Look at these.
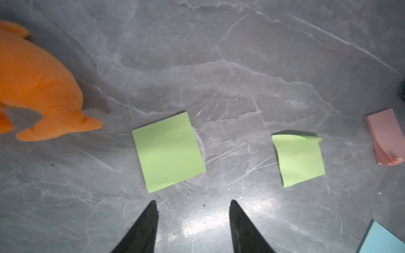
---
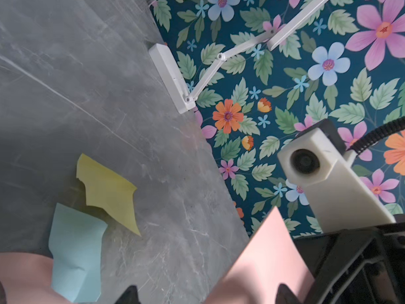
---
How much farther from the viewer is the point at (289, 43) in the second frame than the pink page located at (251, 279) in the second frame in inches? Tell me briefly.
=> Roughly 18.8 in farther from the camera.
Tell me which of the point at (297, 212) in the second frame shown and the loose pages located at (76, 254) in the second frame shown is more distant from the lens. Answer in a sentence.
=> That would be the point at (297, 212) in the second frame shown.
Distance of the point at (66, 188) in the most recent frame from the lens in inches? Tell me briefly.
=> Somewhere near 8.4 in.
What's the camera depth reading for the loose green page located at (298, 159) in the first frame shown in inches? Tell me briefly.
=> 8.3 in.
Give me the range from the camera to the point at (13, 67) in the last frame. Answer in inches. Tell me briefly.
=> Roughly 8.6 in from the viewpoint.
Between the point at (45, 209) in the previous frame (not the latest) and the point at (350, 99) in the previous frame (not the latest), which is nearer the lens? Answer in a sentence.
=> The closer one is the point at (45, 209) in the previous frame (not the latest).
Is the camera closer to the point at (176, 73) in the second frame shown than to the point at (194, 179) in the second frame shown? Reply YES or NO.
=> NO
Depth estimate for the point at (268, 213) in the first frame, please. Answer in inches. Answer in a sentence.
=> It's 7.9 in away.
